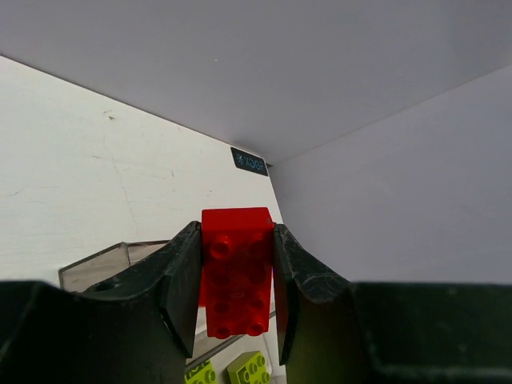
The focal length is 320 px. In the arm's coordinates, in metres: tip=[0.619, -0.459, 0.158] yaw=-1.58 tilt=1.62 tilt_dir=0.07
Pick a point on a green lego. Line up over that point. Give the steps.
Green lego: at (248, 370)
Going straight down, the gripper lands at: (238, 230)
Gap right in the image ≈ 0.174 m
Gap up in the image ≈ -0.004 m
Image right, in the arm's axes = (cos(yaw), sin(yaw)) = (cos(-1.58), sin(-1.58)) = (-0.009, -1.000)
Image up, in the arm's axes = (-sin(yaw), cos(yaw)) = (1.000, -0.009)
Move = gap right × image right + gap up × image up = 0.174 × (-0.009, -1.000) + (-0.004) × (1.000, -0.009) = (-0.006, -0.174) m
Target = tip + move = (0.619, -0.459) + (-0.006, -0.174) = (0.613, -0.633) m
Length of the move = √((-0.006)² + (-0.174)²) = 0.174 m
Lined up before the move (within 0.02 m)? 0.174 ≥ 0.02, so no
